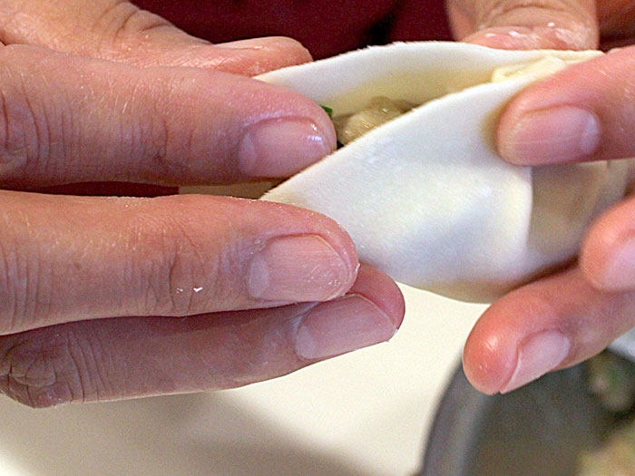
1. From the camera's point of view, is point <416, 190> or point <164, 252> farther away?
[A] point <164, 252> [B] point <416, 190>
B
2. Looking at this photo, what's the depth of the dumpling wrapper at <444, 170>?
[A] 69.6 cm [B] 46.0 cm [C] 30.4 cm [D] 20.1 cm
D
3. From where the camera is, is point <190, 152> the more distant one compared to point <529, 264>?
[A] No [B] Yes
A
4. I want to know how far point <164, 252> is from point <190, 152>.
[A] 5.7 cm [B] 1.5 cm [C] 11.1 cm [D] 3.0 cm
B
5. Please compute the straight-line distance between point <529, 264> and the dumpling wrapper at <444, 170>.
[A] 1.4 cm [B] 3.0 cm
B
